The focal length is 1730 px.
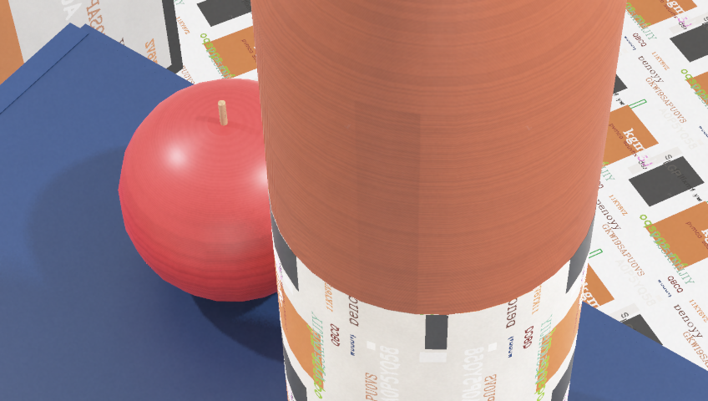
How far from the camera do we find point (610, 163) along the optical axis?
225.1 cm

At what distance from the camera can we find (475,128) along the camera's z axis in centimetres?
37.9

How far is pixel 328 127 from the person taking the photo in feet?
1.28

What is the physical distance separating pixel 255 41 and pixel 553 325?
0.12 m

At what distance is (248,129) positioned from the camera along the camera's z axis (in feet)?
1.91

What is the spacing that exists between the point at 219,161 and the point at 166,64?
514mm

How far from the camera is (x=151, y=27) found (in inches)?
41.17

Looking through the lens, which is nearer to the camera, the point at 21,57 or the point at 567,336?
the point at 567,336

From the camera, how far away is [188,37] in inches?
94.60

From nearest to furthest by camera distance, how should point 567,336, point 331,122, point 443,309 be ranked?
point 331,122 < point 443,309 < point 567,336

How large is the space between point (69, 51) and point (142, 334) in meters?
0.14

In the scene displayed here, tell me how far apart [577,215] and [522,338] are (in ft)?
0.14

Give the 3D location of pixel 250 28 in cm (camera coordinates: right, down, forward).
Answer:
(-14.5, -23.9, 241.0)

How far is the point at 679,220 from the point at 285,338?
5.729 feet

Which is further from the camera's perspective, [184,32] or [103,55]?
[184,32]

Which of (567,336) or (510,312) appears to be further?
(567,336)

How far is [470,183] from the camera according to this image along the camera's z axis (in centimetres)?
39.4

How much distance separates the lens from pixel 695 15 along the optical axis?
7.906 ft

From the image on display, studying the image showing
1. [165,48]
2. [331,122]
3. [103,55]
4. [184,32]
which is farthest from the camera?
[184,32]

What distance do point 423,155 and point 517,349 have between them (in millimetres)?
92

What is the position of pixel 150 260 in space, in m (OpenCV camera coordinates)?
(-0.070, 0.021, 0.597)

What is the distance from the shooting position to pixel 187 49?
2.39 m

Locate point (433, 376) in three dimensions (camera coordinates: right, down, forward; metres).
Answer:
(0.021, 0.047, 0.458)
